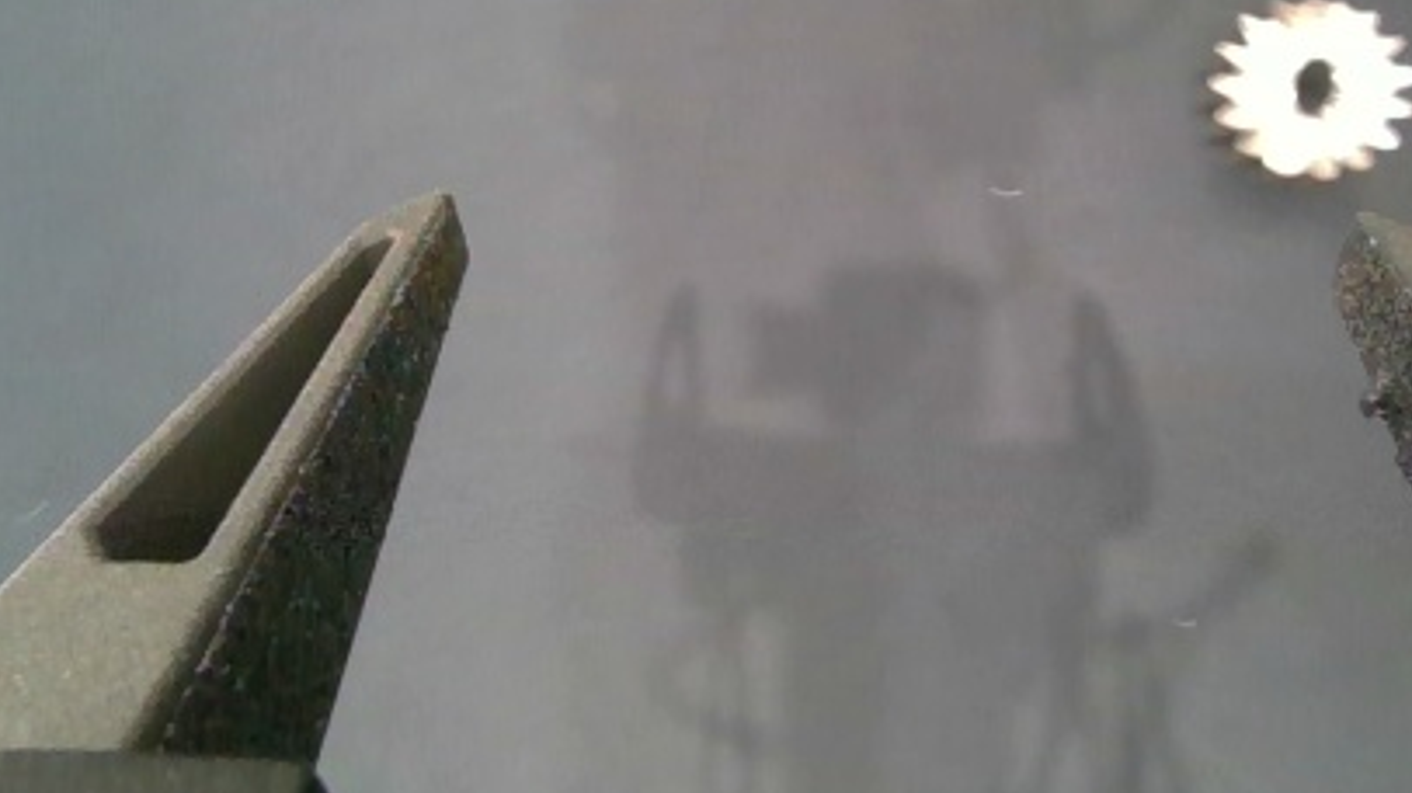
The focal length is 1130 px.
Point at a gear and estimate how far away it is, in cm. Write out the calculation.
Position in the image: (1312, 85)
Edges: (1297, 171), (1332, 1)
Size in the image = √((1332 - 1297)² + (171 - 1)²) = 174 px
Physical size ≈ 4.1 cm
Distance from the camera = focal length · physical size / size in the image = 1130 · 4.1 / 174 = 26.6 cm
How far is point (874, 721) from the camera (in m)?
0.30
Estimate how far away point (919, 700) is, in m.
0.30
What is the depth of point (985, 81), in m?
0.29
